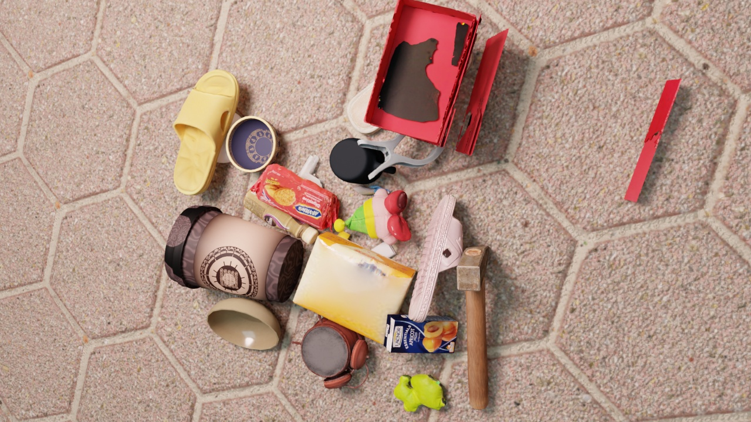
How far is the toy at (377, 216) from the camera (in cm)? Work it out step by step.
Endpoints: (333, 226), (409, 227)
True span ≈ 14.4 cm
Span in the image = √((409 - 333)² + (227 - 226)²) = 76 px
Focal length ≈ 540 px
Distance = focal length · true span / span in the image = 540 · 14.4 / 76 = 102.3 cm
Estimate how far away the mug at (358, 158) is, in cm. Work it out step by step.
Endpoints: (337, 143), (394, 173)
True span ≈ 12.1 cm
Span in the image = √((394 - 337)² + (173 - 143)²) = 64 px
Distance = focal length · true span / span in the image = 540 · 12.1 / 64 = 102.1 cm
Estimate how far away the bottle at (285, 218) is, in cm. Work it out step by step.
Endpoints: (244, 198), (316, 239)
True span ≈ 16.9 cm
Span in the image = √((316 - 244)² + (239 - 198)²) = 83 px
Distance = focal length · true span / span in the image = 540 · 16.9 / 83 = 110.0 cm
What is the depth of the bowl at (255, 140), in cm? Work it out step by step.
Endpoints: (250, 115), (250, 172)
True span ≈ 11.7 cm
Span in the image = 172 - 115 = 57 px
Distance = focal length · true span / span in the image = 540 · 11.7 / 57 = 110.8 cm
